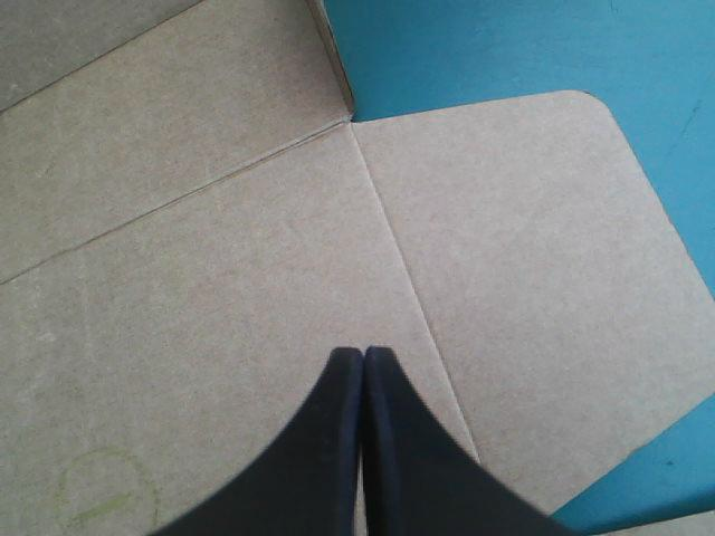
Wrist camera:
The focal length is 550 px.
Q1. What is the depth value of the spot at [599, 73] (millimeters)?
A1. 221 mm

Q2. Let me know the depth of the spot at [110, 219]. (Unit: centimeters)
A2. 27.2 cm

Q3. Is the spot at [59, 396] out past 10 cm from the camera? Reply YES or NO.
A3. YES

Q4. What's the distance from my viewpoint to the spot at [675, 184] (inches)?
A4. 8.1 in

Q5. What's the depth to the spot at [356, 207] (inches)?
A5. 8.8 in

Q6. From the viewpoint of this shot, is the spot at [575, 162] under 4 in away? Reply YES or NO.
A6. NO

